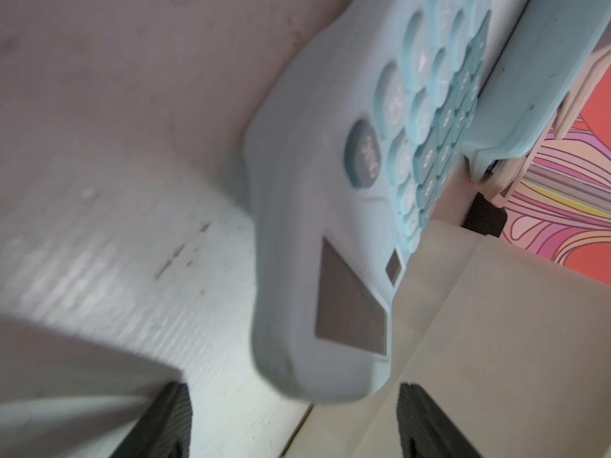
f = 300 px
How far left or right of the fingertips is the cream-white storage box at (508, 363)? Answer: I'd say 11.4 centimetres to the right.
how far forward must the claw go to be level with the cream-white storage box at (508, 363) Answer: I'd say 6.2 centimetres.
